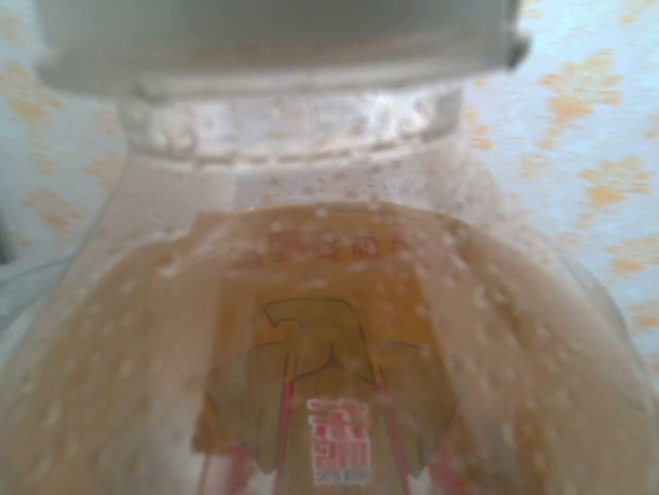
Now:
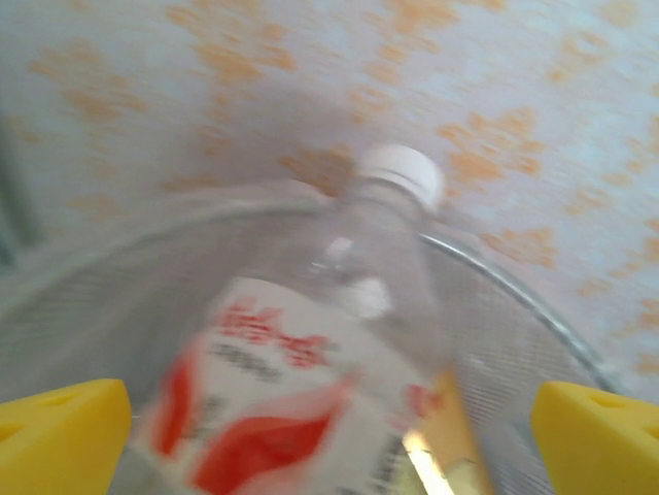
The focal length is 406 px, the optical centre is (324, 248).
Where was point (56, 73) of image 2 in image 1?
[35, 205]
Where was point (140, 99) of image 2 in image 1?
[79, 212]
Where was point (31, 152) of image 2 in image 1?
[24, 251]
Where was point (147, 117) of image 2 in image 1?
[84, 221]
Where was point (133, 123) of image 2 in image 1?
[78, 226]
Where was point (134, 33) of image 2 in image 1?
[71, 180]
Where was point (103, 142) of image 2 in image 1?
[63, 239]
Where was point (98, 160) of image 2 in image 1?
[62, 251]
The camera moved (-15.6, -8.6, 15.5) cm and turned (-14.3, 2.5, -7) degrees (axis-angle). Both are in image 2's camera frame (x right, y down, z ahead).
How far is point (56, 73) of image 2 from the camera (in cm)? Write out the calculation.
In image 1: (35, 205)
Lens distortion: small
With the camera's turn undone = (35, 205) rotated by (14.3, -2.5, 7) degrees = (-1, 53)
Parallax in x = -1 - 56 = -57 px
Pixels from centre = -1 - 324 = -325 px
Depth = (focal length * move right - pixels from centre * move ahead) / parallax = (406 * (-15.6) - (-325) * 15.5) / (-57) = (-6333.6 - (-5037.5)) / (-57) = -1296.1 / (-57) = 22.7 cm
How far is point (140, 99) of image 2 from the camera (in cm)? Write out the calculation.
In image 1: (79, 212)
Lens distortion: small
With the camera's turn undone = (79, 212) rotated by (14.3, -2.5, 7) degrees = (50, 68)
Parallax in x = 50 - 140 = -90 px
Pixels from centre = 50 - 324 = -274 px
Depth = (focal length * move right - pixels from centre * move ahead) / parallax = (406 * (-15.6) - (-274) * 15.5) / (-90) = (-6333.6 - (-4247)) / (-90) = -2086.6 / (-90) = 23.2 cm
